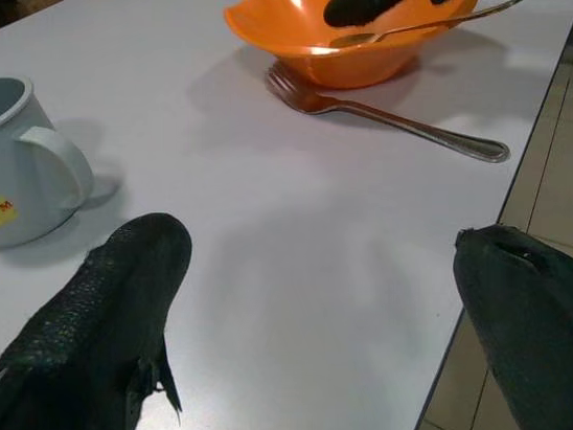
Query: If I'm looking through this camera, how far away is pixel (237, 94)? Tell me briefly.
Result: Seen from the camera, pixel (237, 94) lies at a depth of 34.9 cm.
Query: If I'm looking through this camera, how far away is pixel (239, 294)? Tell me briefly.
Result: Seen from the camera, pixel (239, 294) lies at a depth of 21.8 cm.
Query: If I'm looking through this camera, how far away is pixel (70, 123)? Tell me briefly.
Result: Seen from the camera, pixel (70, 123) lies at a depth of 34.6 cm.
Query: If I'm looking through this camera, how far away is pixel (133, 241)? Tell me briefly.
Result: Seen from the camera, pixel (133, 241) lies at a depth of 8.0 cm.
